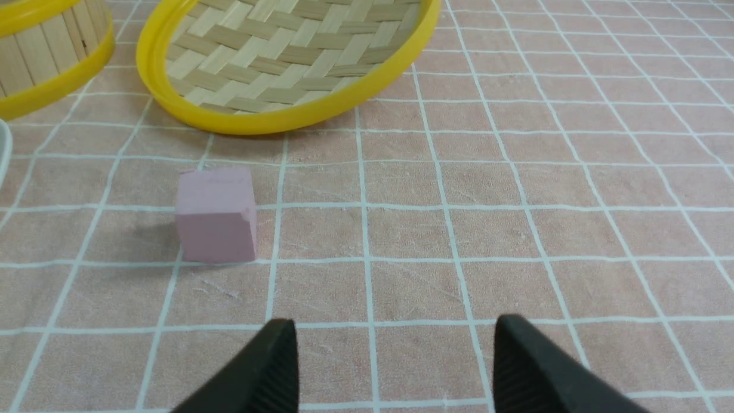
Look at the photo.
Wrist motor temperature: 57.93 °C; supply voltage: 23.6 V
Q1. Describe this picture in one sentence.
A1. A small pinkish-purple block sits on a tiled surface near yellow-rimmed woven items, with two dark gripper fingers at the bottom edge.

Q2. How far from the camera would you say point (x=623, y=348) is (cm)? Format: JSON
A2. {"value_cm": 24.9}

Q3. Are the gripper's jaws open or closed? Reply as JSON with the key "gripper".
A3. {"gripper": "open"}

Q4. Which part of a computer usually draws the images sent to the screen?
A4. The graphics processor (GPU)

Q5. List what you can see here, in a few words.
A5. pinkish block, yellow-rimmed woven items, tiled surface, gripper fingers, pale edge at left

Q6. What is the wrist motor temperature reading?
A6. 57.93 °C

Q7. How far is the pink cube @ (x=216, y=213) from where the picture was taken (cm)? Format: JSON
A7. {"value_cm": 25.5}

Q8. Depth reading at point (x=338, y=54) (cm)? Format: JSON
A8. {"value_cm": 39.7}

